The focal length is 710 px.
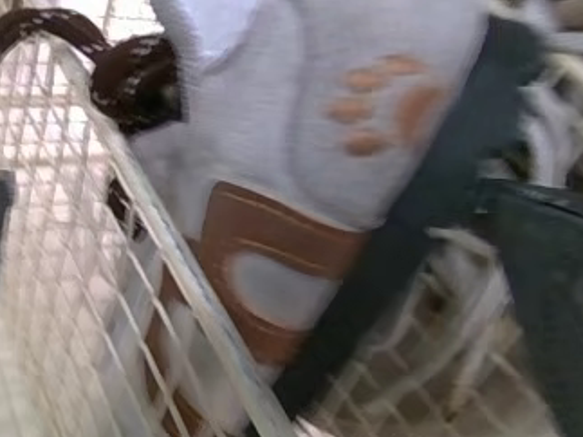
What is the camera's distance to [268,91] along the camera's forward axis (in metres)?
0.112

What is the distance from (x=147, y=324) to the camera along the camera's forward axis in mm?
143

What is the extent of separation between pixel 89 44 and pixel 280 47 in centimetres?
4.9

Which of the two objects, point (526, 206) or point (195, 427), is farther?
point (195, 427)

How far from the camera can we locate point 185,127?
124 mm

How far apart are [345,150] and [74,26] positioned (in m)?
0.065

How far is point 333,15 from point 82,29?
5.7cm

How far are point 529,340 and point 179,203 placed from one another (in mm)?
62

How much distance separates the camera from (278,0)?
0.107 meters

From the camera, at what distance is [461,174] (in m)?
0.109

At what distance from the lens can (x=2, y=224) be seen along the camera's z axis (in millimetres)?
96

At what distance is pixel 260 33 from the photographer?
108mm

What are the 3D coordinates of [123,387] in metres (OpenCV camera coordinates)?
(-0.039, 0.039, 0.161)

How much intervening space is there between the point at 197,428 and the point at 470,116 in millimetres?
74

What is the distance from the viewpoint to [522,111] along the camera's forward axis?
0.111 metres

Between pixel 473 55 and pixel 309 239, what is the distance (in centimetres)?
3.9

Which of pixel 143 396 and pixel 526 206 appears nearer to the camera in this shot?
pixel 526 206

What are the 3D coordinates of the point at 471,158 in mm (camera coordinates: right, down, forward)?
(27, -9, 109)

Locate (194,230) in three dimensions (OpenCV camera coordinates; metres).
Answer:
(-0.018, 0.002, 0.125)

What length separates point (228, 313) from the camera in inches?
4.91
